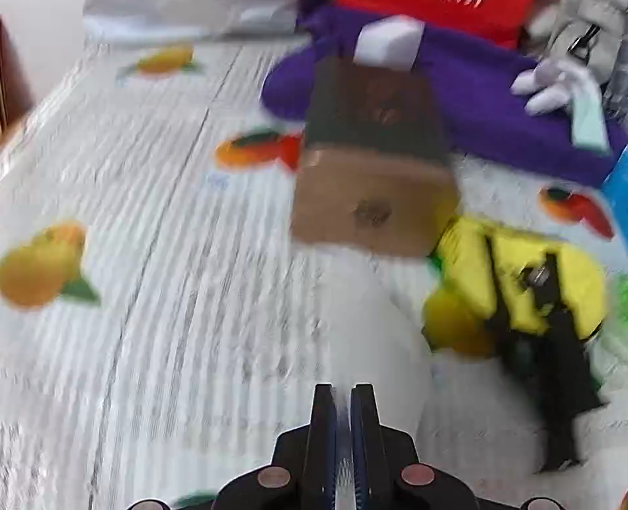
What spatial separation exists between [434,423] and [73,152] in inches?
11.70

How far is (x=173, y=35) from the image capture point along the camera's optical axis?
367 mm

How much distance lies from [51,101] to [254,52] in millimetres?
204

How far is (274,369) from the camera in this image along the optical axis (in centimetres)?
17.9

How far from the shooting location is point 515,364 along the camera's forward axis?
0.183 meters

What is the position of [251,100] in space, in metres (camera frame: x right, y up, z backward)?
(-0.052, 0.126, -0.313)

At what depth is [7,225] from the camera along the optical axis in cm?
21.1

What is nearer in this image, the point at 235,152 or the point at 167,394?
the point at 167,394

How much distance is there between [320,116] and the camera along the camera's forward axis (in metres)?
0.202

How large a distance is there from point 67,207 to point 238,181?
0.115 meters

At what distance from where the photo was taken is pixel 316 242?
22.3 centimetres

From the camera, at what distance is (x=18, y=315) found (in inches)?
6.93

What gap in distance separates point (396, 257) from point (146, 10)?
0.352 meters

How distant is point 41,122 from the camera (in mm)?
282

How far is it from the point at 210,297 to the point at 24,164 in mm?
201

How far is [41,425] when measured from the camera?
145 millimetres

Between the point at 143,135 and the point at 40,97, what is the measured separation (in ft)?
1.727

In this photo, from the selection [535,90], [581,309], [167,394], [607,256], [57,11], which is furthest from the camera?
[57,11]

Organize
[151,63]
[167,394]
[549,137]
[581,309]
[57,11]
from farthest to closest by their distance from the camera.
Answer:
1. [57,11]
2. [151,63]
3. [549,137]
4. [581,309]
5. [167,394]

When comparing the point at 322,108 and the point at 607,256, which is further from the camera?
the point at 607,256

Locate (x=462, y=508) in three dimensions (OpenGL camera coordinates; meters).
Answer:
(0.027, -0.046, -0.060)

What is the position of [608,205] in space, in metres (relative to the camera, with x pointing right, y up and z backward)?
(0.269, 0.053, -0.301)

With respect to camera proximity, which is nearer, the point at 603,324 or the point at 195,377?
the point at 195,377
